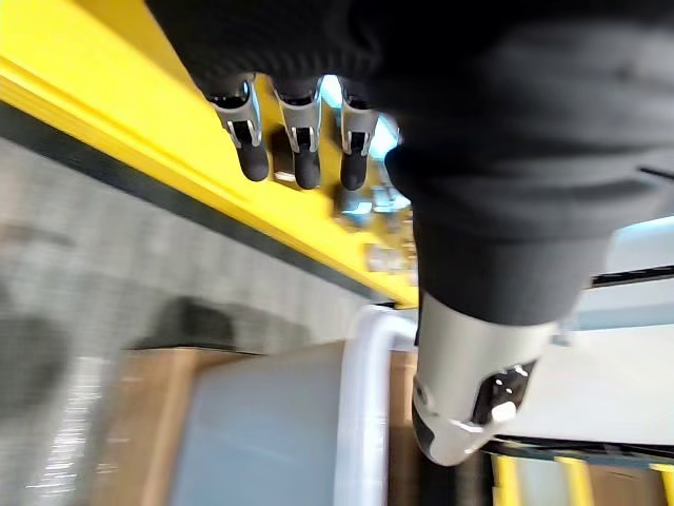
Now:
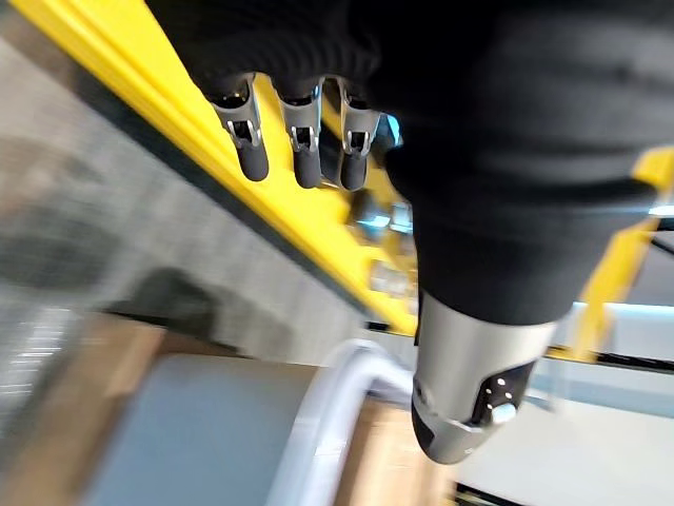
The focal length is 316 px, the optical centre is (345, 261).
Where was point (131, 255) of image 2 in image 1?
[144, 294]
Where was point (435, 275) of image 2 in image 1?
on the gripper
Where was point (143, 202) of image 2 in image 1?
[142, 243]
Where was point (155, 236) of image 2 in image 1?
[160, 272]
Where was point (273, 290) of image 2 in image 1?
[279, 295]
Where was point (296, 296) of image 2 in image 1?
[301, 296]
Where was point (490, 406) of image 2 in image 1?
on the gripper
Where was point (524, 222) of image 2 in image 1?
on the gripper
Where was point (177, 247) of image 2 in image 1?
[183, 277]
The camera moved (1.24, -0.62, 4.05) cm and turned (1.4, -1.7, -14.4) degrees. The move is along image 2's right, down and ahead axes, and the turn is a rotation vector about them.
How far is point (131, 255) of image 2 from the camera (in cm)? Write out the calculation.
Match in image 1: (144, 294)
Lens distortion: small
Without the rotation = (144, 294) rotated by (-1.4, 1.7, 14.4) degrees = (154, 252)
Shift in x = 154 − 131 = 23 px
Pixels from centre = 154 − 345 = -191 px
Depth = (focal length × move right − pixels from centre × move ahead) / shift = (316 × 1.24 − (-191) × 4.05) / 23 = (391.84 − (-773.55)) / 23 = 1165.39 / 23 = 50.7 cm
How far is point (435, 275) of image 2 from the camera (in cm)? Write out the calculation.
Match in image 1: it moves with the camera, so can't triangulate
Depth by eye ≈ 7.3 cm
